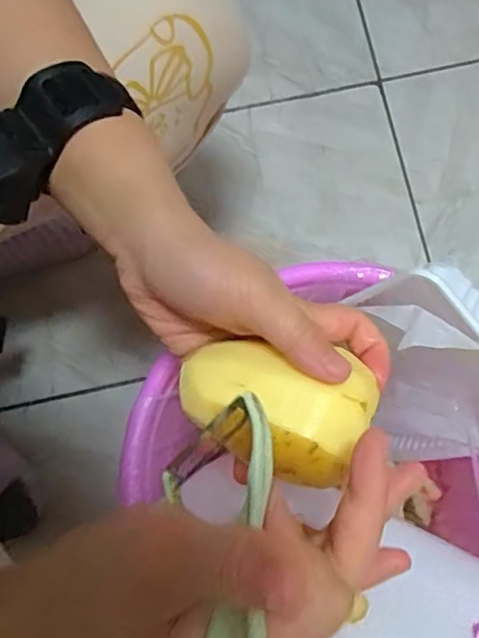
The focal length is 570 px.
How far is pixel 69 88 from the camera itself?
28.1 centimetres

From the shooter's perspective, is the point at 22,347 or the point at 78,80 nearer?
the point at 78,80

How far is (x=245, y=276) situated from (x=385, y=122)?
0.50 meters

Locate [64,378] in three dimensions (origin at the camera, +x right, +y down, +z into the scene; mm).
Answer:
(-185, 61, 654)

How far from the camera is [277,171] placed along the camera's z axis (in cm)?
67.5

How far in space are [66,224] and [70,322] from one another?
108 millimetres

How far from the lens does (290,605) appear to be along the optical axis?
158mm

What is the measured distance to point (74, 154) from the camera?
279 mm

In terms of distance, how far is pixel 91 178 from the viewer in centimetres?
27.7

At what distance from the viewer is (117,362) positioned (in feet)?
2.13

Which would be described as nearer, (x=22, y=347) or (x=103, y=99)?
(x=103, y=99)

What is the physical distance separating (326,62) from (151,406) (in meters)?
0.51

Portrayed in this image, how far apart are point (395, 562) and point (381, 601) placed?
0.243 ft

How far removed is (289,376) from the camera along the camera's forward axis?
10.02 inches

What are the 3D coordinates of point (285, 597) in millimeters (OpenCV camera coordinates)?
(13, 74, 158)

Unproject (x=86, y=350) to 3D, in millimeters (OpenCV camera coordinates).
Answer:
(-164, 31, 655)

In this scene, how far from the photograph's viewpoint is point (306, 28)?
0.69 meters

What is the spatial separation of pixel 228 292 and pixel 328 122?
19.32 inches

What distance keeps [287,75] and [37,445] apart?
51.7cm

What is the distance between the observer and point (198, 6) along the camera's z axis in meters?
0.38
